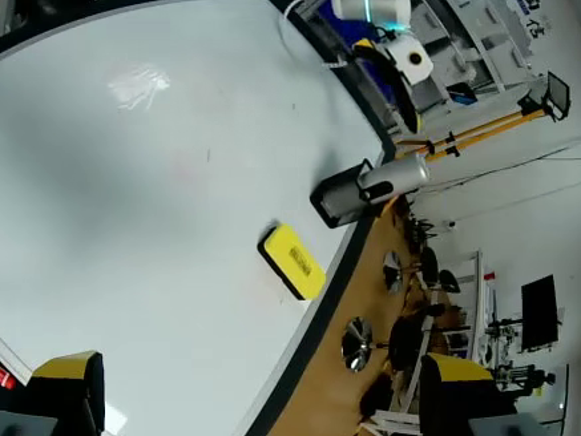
Depth-wise, pixel (x=116, y=76) exceeds pixel (x=85, y=328) by three inches.
Between pixel (x=115, y=398) and pixel (x=468, y=55), the one that lies farther from the camera is pixel (x=468, y=55).
The straight-line distance between pixel (x=116, y=76) and pixel (x=85, y=328) is twelve inches.
The estimated distance from pixel (x=176, y=428) to pixel (x=115, y=398) is three inches.
